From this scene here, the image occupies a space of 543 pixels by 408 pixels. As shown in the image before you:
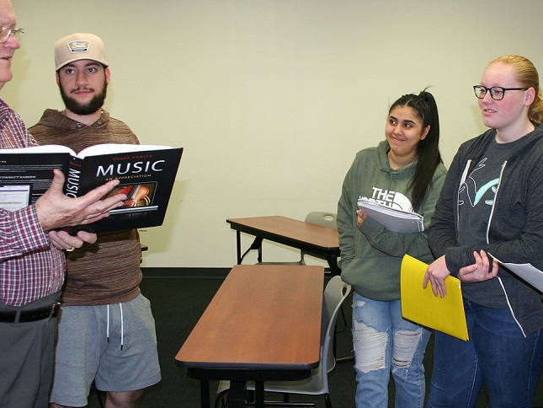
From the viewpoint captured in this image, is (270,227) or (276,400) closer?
(276,400)

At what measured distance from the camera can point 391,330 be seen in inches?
94.6

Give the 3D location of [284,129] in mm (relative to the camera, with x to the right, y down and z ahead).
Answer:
(149, -814, 6231)

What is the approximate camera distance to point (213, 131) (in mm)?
6241

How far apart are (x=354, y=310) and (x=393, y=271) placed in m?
0.27

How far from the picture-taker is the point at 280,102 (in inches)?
244

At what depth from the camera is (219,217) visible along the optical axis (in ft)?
20.7

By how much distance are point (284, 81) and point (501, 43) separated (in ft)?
7.78

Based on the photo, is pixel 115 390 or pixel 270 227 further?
pixel 270 227

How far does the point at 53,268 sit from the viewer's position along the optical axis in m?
1.60

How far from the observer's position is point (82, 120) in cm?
227

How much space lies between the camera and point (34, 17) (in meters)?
6.16

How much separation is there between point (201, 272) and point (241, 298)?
3950mm

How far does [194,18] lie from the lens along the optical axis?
6.10 meters

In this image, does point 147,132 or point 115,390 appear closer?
point 115,390

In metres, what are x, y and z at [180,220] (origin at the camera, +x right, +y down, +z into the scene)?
(-1.00, 0.18, 6.33)

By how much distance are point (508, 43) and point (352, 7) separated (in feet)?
5.66

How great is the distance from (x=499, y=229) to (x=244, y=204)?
4.59m

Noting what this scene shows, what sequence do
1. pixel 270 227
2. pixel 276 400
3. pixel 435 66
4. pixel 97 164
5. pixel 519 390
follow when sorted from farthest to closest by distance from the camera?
pixel 435 66 > pixel 270 227 > pixel 276 400 > pixel 519 390 > pixel 97 164

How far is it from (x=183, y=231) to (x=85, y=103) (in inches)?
164

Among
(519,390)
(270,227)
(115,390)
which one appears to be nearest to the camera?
(519,390)

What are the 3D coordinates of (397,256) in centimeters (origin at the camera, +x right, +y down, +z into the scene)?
(52, 22, 233)

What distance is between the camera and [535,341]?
1.84m
